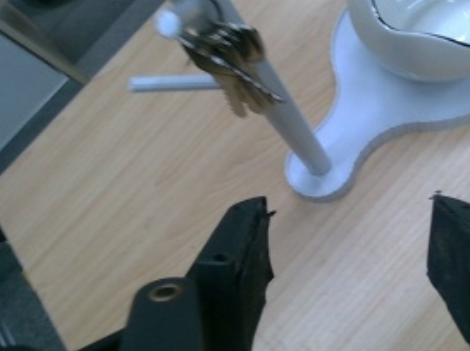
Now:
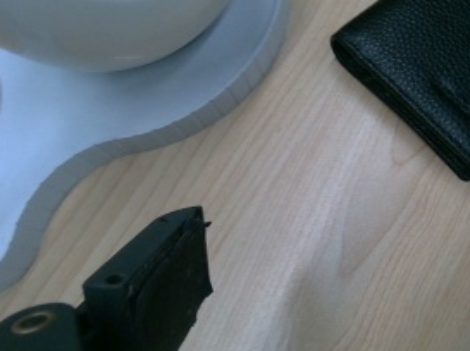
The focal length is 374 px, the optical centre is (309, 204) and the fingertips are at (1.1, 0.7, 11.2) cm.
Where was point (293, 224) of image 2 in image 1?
out of view
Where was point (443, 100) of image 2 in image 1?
out of view
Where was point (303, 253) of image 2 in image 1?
out of view
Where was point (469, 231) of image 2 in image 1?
out of view
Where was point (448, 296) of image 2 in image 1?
out of view
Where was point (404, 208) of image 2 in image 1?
out of view
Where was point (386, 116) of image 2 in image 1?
out of view
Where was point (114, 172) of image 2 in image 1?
[405, 141]
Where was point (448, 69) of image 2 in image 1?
out of view
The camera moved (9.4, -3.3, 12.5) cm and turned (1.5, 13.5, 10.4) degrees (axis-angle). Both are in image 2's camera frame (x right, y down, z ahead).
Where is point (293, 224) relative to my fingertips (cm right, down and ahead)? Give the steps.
In image 1: out of view, so can't triangulate
Depth ≈ 16.8 cm
Right of the camera = (x - centre x) × depth / focal length = (293 - 309) × 16.8 / 374 = -0.7 cm
Down from the camera = (y - centre y) × depth / focal length = (224 - 204) × 16.8 / 374 = 0.9 cm
Offset = (right, down, depth) - fingertips = (-0.7, 0.9, 16.8) - (1.1, 0.7, 11.2) = (-1.8, 0.2, 5.6) cm
Between the fingers? no
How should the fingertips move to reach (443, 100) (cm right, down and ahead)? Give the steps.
In image 1: out of view, so can't triangulate
Depth ≈ 16.2 cm
Right of the camera = (x - centre x) × depth / focal length = (443 - 309) × 16.2 / 374 = 5.8 cm
Down from the camera = (y - centre y) × depth / focal length = (100 - 204) × 16.2 / 374 = -4.5 cm
Offset = (right, down, depth) - fingertips = (5.8, -4.5, 16.2) - (1.1, 0.7, 11.2) = (4.7, -5.2, 5.0) cm
Between the fingers? no
